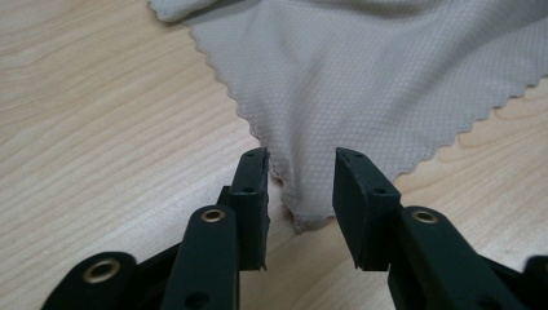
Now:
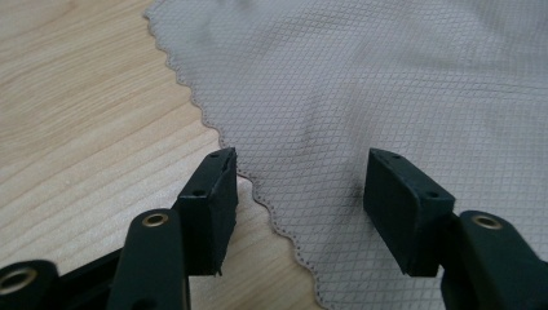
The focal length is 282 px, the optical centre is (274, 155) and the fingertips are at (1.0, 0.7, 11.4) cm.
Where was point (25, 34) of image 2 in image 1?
[50, 21]
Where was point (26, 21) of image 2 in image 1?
[50, 11]
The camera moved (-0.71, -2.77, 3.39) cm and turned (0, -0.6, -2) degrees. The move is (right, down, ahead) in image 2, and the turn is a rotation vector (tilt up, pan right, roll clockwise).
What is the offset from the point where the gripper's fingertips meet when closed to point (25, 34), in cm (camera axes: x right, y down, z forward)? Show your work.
Match in image 1: (50, 21)
Lens distortion: small
Without the rotation = (50, 21) rotated by (0, 0.6, 2) degrees = (60, 14)
Parallax in x = 60 − 25 = 35 px
Pixels from centre = 60 − 274 = -214 px
Depth = (focal length × move right − pixels from centre × move ahead) / parallax = (282 × (-0.71) − (-214) × 3.39) / 35 = (-200.22 − (-725.46)) / 35 = 525.24 / 35 = 15.0 cm
Right of the camera ≈ -13.4 cm
Down from the camera ≈ -6.5 cm
From the fingertips = (right, down, depth) − fingertips = (-13.4, -6.5, 15.0) − (1.0, 0.7, 11.4) = (-14.4, -7.2, 3.6) cm
Would the fingertips close on that exact spot? no
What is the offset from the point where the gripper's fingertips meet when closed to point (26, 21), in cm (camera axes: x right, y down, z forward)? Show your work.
Match in image 1: (50, 11)
Lens distortion: small
Without the rotation = (50, 11) rotated by (0, 0.6, 2) degrees = (60, 5)
Parallax in x = 60 − 26 = 34 px
Pixels from centre = 60 − 274 = -214 px
Depth = (focal length × move right − pixels from centre × move ahead) / parallax = (282 × (-0.71) − (-214) × 3.39) / 34 = (-200.22 − (-725.46)) / 34 = 525.24 / 34 = 15.4 cm
Right of the camera ≈ -13.7 cm
Down from the camera ≈ -7.4 cm
From the fingertips = (right, down, depth) − fingertips = (-13.7, -7.4, 15.4) − (1.0, 0.7, 11.4) = (-14.7, -8.1, 4.0) cm
Would the fingertips close on that exact spot? no
